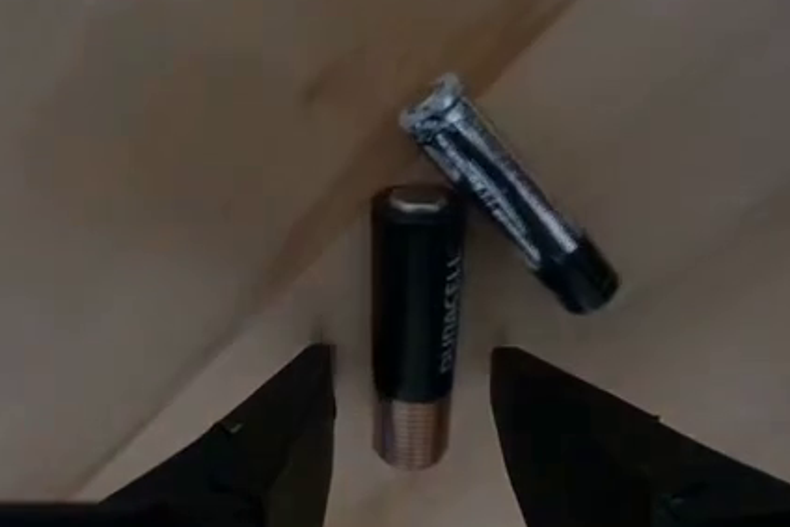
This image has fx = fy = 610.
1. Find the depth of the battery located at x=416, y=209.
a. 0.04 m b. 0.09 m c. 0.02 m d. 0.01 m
b
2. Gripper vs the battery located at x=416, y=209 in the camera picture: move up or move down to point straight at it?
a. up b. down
a
